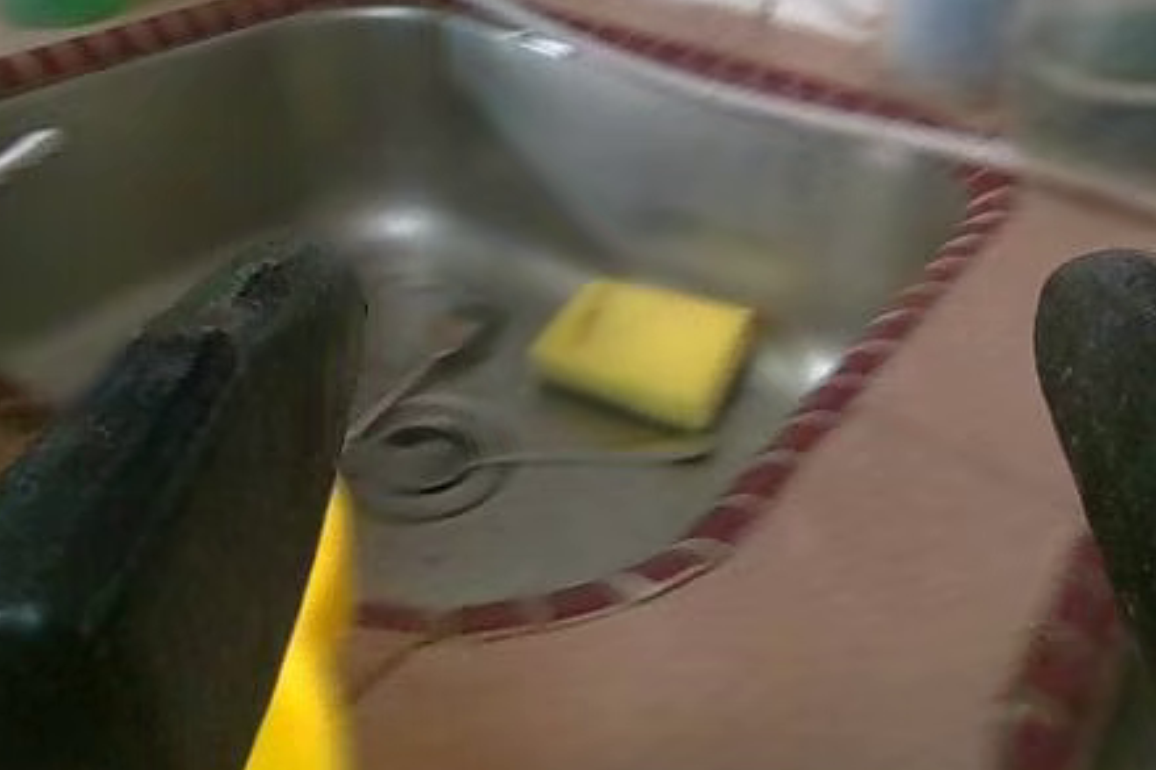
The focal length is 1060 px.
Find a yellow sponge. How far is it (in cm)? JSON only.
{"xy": [644, 348], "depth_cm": 52.7}
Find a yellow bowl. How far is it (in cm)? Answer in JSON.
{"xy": [300, 739], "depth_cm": 12.5}
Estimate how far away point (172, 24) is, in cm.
54.1
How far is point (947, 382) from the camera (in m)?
0.291
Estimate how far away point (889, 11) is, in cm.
46.0
